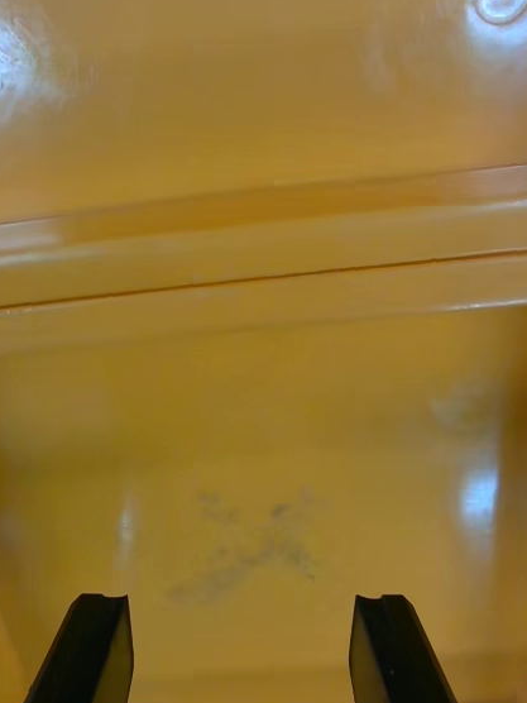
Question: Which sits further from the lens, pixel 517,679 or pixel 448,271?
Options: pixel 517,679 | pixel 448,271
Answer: pixel 517,679

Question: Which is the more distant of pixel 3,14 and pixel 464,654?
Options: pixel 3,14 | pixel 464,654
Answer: pixel 464,654

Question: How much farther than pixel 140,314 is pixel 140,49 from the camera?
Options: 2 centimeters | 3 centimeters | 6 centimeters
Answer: 3 centimeters

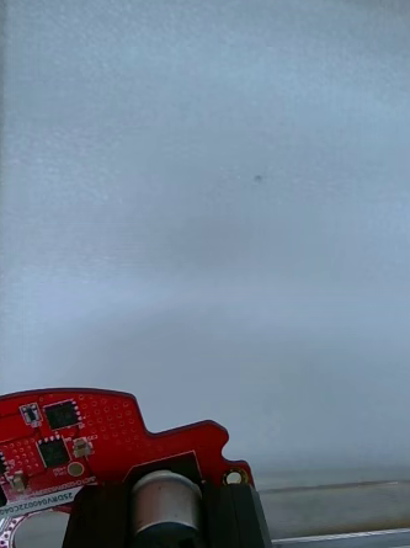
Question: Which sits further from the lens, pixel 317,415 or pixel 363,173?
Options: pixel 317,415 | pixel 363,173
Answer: pixel 317,415

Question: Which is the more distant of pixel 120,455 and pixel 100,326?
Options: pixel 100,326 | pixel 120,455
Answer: pixel 100,326

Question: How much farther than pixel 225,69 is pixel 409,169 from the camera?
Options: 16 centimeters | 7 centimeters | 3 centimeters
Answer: 3 centimeters

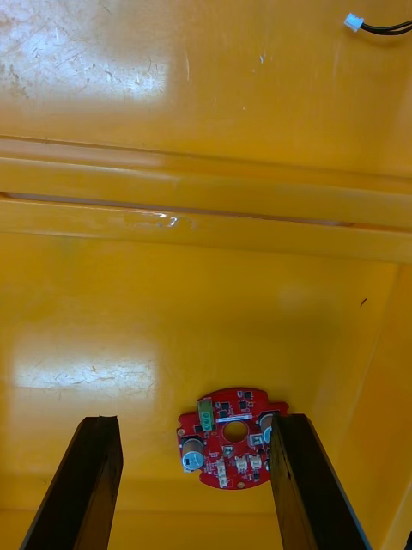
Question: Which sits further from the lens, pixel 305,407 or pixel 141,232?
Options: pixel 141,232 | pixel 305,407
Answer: pixel 305,407

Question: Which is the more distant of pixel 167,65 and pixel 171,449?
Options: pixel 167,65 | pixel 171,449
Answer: pixel 171,449

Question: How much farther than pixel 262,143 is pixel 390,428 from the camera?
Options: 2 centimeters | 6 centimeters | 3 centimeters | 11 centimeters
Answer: 3 centimeters

